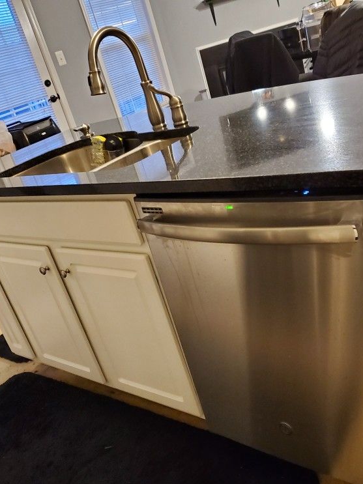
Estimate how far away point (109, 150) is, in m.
1.830
